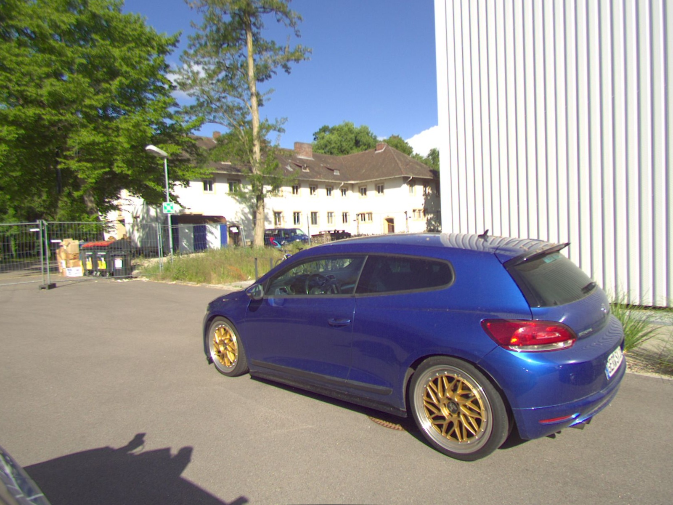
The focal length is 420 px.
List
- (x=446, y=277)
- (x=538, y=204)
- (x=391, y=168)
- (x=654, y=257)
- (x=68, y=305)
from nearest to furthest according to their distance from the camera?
(x=446, y=277) → (x=654, y=257) → (x=538, y=204) → (x=68, y=305) → (x=391, y=168)

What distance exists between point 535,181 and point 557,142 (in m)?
0.64

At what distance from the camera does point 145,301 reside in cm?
917

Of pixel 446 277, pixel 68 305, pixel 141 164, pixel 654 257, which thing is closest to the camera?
pixel 446 277

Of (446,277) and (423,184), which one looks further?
(423,184)

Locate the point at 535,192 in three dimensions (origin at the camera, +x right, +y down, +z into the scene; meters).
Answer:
(3.16, -0.92, 6.68)

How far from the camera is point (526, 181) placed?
6.78 meters

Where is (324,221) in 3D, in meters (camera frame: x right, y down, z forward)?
(-1.39, -3.63, 51.16)

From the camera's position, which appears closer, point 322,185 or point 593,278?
point 593,278

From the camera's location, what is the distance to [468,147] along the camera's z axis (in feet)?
24.3

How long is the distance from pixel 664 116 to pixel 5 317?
1088cm

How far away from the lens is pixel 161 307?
8.33m

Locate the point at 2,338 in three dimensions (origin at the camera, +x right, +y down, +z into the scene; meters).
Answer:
(-4.85, 1.22, 6.07)

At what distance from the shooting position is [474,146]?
739 cm

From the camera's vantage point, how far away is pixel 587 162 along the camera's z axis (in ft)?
20.2

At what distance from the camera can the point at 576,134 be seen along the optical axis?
6.22m

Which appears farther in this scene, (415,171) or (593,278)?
(415,171)

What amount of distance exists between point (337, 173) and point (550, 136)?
1919 inches

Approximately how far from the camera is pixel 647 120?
5.64 m

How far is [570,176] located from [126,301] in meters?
8.87

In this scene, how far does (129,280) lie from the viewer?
14.3 meters

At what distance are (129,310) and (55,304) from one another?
2.41 meters

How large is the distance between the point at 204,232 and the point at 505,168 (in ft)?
77.6
